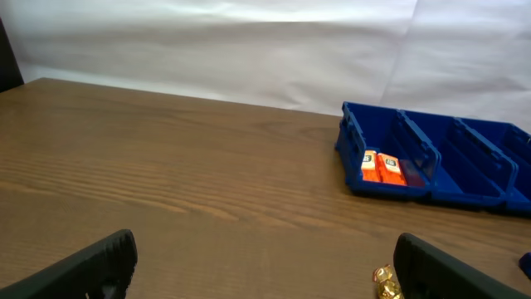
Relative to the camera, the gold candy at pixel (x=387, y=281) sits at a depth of 263 mm.
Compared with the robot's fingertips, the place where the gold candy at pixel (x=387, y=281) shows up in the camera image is lower.
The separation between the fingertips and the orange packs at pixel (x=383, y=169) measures 349 mm.
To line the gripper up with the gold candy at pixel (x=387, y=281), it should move 119 mm right and 158 mm down.
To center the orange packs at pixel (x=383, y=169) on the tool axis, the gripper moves 164 mm right and 127 mm down.
